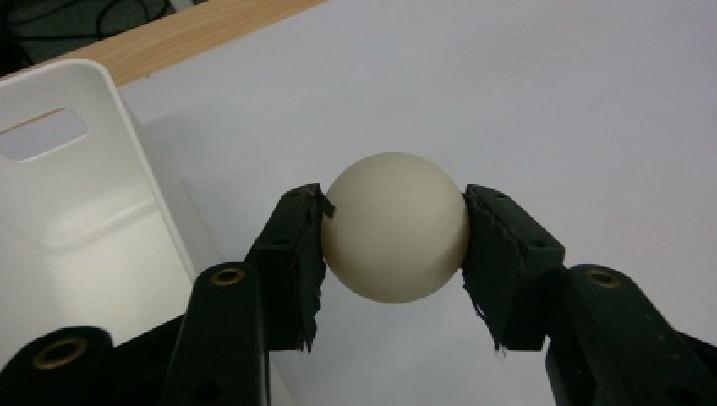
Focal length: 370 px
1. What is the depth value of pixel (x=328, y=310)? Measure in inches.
8 in
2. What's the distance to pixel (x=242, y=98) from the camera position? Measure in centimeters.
29 cm
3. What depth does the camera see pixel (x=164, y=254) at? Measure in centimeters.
23 cm
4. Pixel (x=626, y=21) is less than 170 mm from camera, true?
No
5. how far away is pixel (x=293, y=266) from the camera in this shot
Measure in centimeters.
7 cm
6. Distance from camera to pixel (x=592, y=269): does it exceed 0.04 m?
Yes
